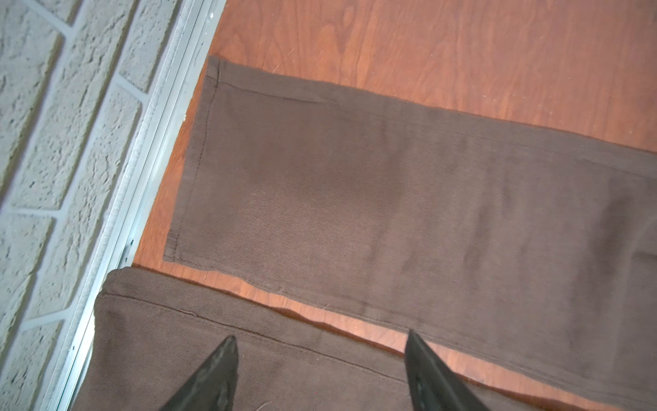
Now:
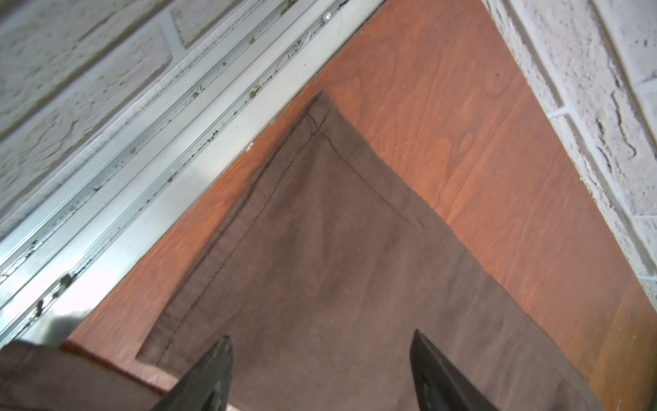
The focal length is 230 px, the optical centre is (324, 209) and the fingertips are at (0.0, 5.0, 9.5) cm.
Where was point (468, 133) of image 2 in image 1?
[348, 8]
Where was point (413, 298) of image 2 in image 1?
[347, 159]
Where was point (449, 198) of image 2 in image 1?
[351, 67]
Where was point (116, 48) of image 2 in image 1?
[101, 106]
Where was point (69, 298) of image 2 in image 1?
[134, 249]
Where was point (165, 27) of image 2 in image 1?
[122, 84]
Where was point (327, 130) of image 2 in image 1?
[224, 78]
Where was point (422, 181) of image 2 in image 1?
[318, 68]
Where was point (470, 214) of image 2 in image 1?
[381, 68]
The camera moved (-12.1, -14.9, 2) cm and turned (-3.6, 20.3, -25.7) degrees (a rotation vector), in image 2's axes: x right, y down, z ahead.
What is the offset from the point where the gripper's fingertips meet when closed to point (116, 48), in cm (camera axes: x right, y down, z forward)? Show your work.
Same point in image 1: (101, 106)
Lens distortion: small
Corrected for the turn = (101, 106) rotated by (3.6, -20.3, 25.7) degrees = (-33, -148)
Disparity in y = -148 - 48 = -196 px
Pixels from centre = -148 - 209 = -357 px
Depth = (focal length · move down - pixels from centre · move ahead) / disparity = (230 · (-14.9) - (-357) · 2) / (-196) = (-3427 - (-714)) / (-196) = -2713 / (-196) = 13.8 cm
Right of the camera ≈ -12.5 cm
Down from the camera ≈ -9.1 cm
Offset = (right, down, depth) - fingertips = (-12.5, -9.1, 13.8) - (0.0, 5.0, 9.5) = (-12.5, -14.1, 4.3) cm
Between the fingers? no
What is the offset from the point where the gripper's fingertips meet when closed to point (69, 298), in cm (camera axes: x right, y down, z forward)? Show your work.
Same point in image 1: (134, 249)
Lens distortion: small
Corrected for the turn = (134, 249) rotated by (3.6, -20.3, 25.7) degrees = (-65, 94)
Disparity in y = 94 - 298 = -204 px
Pixels from centre = 94 - 209 = -115 px
Depth = (focal length · move down - pixels from centre · move ahead) / disparity = (230 · (-14.9) - (-115) · 2) / (-204) = (-3427 - (-230)) / (-204) = -3197 / (-204) = 15.7 cm
Right of the camera ≈ -17.5 cm
Down from the camera ≈ 5.7 cm
Offset = (right, down, depth) - fingertips = (-17.5, 5.7, 15.7) - (0.0, 5.0, 9.5) = (-17.5, 0.7, 6.2) cm
Between the fingers? no
